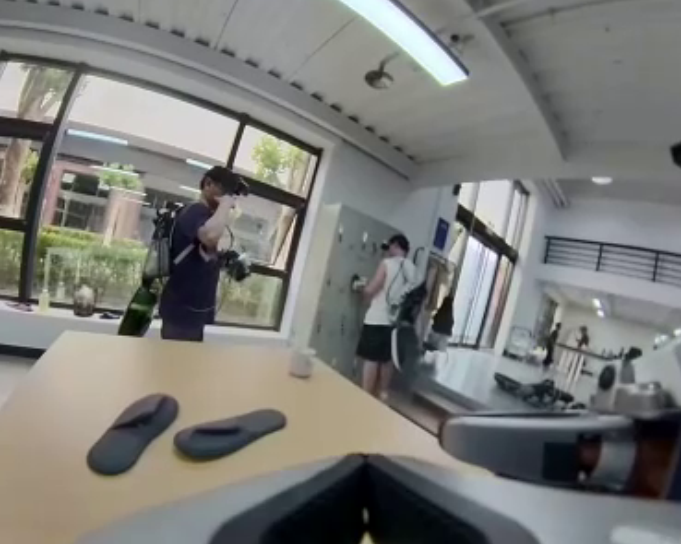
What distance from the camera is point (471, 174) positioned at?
2.813 meters

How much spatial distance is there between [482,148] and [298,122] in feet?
6.259

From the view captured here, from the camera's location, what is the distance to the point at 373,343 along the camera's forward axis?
243.9 centimetres

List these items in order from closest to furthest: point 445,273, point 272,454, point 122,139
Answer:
1. point 272,454
2. point 122,139
3. point 445,273

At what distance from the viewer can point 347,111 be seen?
9.113 feet

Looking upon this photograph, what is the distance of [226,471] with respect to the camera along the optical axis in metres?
0.378

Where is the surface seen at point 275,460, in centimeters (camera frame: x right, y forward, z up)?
(-12.7, 44.5, -35.6)

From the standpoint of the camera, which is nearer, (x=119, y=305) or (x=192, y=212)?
(x=192, y=212)

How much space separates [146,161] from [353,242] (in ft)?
6.979

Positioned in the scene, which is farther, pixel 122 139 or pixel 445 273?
pixel 445 273

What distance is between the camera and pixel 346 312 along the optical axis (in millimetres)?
2763

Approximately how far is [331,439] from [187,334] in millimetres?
1194

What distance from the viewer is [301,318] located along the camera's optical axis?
275.7cm

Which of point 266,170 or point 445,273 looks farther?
point 445,273

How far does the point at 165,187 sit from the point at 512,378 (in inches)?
172.48

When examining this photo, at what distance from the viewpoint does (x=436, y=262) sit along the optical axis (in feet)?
12.063

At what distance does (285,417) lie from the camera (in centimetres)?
59.9

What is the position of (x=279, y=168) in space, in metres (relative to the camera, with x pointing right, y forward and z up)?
(-0.667, 2.992, 1.151)

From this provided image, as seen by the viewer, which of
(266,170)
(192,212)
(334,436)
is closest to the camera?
(334,436)

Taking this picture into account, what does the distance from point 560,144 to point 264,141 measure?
2795mm

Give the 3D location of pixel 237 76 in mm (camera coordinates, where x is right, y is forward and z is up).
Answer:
(-909, 2189, 1767)

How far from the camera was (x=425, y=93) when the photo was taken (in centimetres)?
216.0

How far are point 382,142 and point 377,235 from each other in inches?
46.84
